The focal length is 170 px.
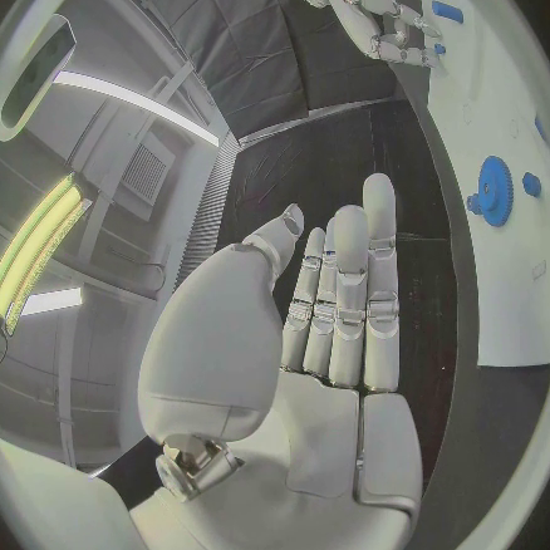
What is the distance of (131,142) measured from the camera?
3.663ft

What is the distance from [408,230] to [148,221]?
7.668ft

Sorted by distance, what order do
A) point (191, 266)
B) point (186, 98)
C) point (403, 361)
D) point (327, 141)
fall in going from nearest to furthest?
point (403, 361), point (327, 141), point (191, 266), point (186, 98)

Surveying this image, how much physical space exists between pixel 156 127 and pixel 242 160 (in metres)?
1.415

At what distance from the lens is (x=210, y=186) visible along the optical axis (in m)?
1.489

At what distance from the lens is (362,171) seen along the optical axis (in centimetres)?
77.2

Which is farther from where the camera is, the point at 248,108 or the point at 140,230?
the point at 140,230

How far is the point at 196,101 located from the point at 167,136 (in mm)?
806

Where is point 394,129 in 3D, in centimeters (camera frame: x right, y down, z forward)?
(71.2, -67.8, 71.8)

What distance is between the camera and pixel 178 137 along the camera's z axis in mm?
1846

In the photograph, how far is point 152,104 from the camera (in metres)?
0.911

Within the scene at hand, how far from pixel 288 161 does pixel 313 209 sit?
39.9cm

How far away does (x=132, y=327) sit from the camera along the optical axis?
1355mm

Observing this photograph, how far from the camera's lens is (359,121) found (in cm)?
85.2

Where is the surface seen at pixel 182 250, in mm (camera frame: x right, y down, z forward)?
(-846, -180, 1415)

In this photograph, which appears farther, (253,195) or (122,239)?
(122,239)

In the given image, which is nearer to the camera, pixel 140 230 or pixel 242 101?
pixel 242 101

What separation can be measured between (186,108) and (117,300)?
8.022 ft

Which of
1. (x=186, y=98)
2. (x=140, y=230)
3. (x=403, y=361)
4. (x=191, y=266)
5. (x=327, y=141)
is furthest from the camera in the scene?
(x=186, y=98)

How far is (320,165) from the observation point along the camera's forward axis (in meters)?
0.908

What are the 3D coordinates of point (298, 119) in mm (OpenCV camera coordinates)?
(191, -982, 1128)

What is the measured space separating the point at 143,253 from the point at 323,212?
191.6 centimetres

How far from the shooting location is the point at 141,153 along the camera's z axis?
4.473 feet
